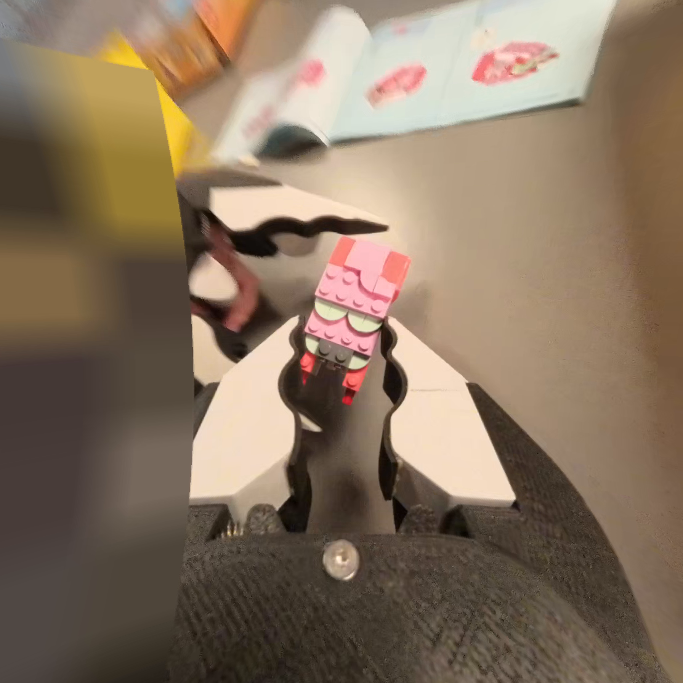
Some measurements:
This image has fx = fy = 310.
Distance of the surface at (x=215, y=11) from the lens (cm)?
Approximately 44.6 cm.
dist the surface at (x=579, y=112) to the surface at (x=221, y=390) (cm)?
24.8 cm or so.
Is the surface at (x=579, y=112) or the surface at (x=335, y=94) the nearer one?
The surface at (x=579, y=112).
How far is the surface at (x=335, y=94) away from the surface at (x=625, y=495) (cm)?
Best guess: 35.8 cm.
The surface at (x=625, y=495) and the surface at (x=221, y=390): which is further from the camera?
It would be the surface at (x=625, y=495).
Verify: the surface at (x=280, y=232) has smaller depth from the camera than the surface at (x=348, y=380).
no
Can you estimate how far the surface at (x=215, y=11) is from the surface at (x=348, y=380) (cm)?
Straight line: 60.2 cm.
